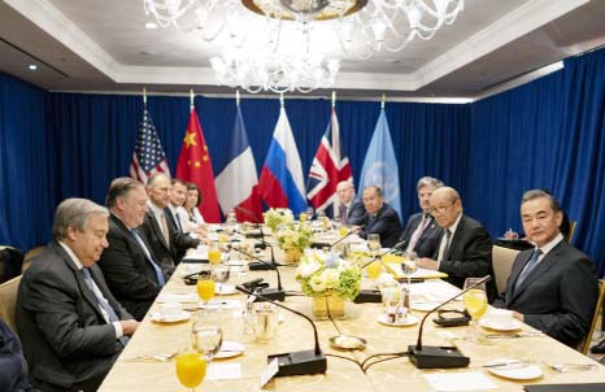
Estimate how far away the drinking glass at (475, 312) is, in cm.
181.2
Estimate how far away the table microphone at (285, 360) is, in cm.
148.0
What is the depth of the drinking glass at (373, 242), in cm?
333.2
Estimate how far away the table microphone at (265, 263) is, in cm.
232.0
